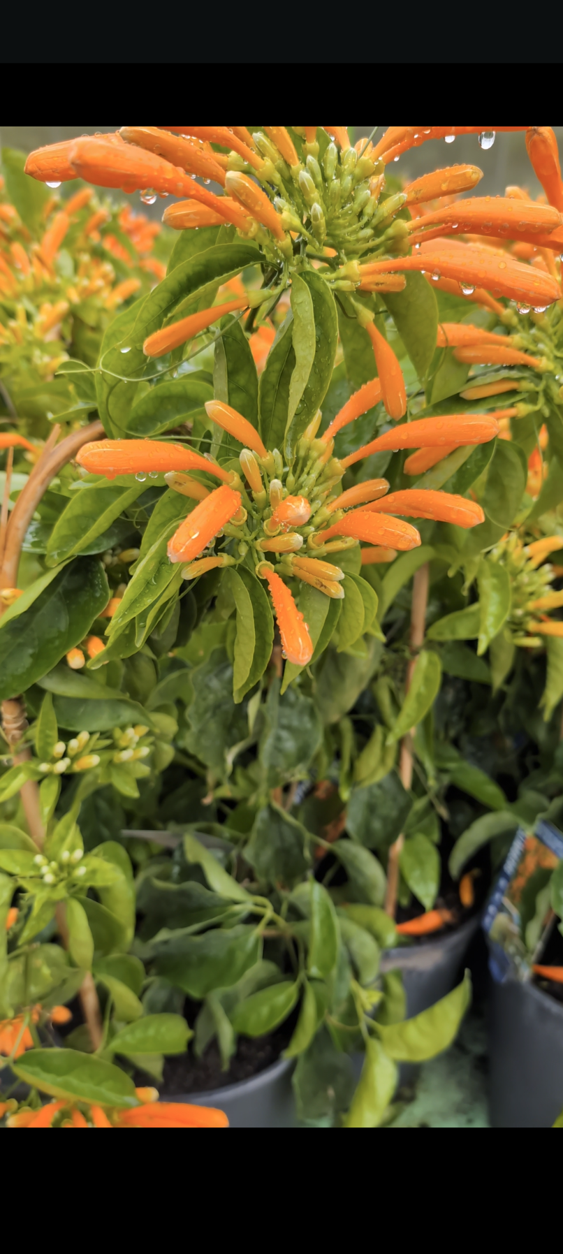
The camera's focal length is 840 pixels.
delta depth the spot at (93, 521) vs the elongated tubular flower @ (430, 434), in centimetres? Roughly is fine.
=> 6 cm
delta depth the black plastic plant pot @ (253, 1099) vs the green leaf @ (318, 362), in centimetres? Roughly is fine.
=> 27 cm
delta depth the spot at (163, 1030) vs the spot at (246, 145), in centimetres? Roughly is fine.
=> 20 cm
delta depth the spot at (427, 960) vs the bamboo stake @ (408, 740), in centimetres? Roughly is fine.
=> 11 cm
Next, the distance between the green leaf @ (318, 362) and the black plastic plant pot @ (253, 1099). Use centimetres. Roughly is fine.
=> 50 cm
